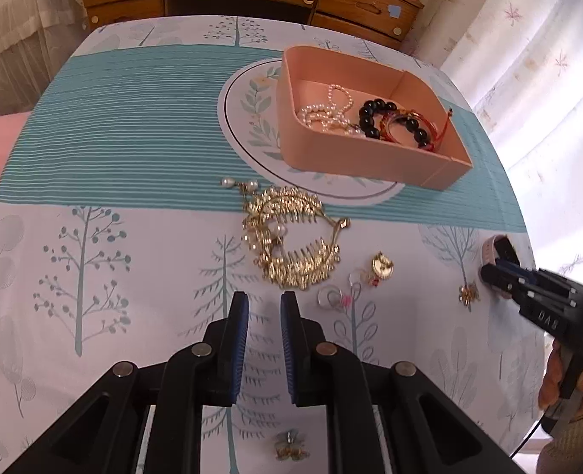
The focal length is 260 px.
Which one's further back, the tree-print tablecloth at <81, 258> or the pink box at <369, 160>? pink box
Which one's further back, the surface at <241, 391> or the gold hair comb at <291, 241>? gold hair comb at <291, 241>
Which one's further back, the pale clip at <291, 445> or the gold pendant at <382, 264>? gold pendant
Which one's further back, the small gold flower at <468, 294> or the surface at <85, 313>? small gold flower at <468, 294>
